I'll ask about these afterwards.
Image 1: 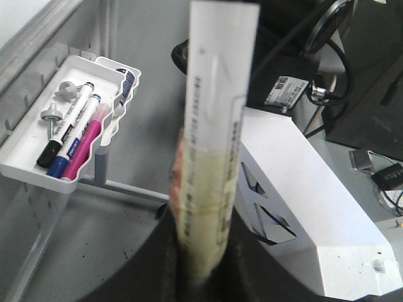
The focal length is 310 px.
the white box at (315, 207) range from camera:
0.419 m
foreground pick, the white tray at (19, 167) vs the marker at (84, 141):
the white tray
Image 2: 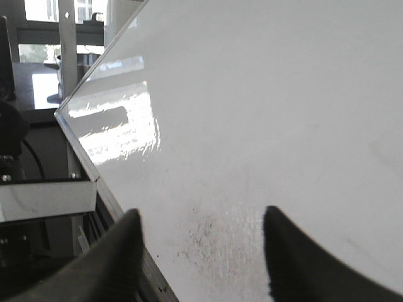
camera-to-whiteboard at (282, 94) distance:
0.396 m
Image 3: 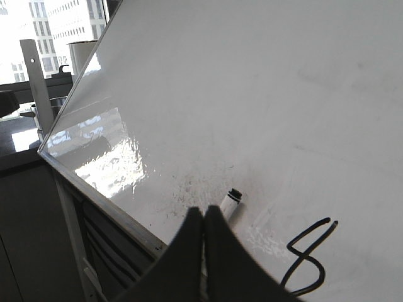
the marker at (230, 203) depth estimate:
0.348 m
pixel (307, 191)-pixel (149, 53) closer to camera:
pixel (307, 191)
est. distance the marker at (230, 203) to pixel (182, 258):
0.275 m
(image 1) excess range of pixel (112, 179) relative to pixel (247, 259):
1.093 m
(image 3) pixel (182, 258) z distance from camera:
0.077 m
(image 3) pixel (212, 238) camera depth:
0.087 m
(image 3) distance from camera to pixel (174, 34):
0.607 m
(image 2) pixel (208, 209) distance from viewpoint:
0.383 m
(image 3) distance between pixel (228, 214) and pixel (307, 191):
0.094 m
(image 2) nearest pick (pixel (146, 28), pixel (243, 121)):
pixel (243, 121)
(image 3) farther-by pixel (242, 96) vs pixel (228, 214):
0.062 m
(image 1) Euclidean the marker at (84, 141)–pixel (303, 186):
0.292 m
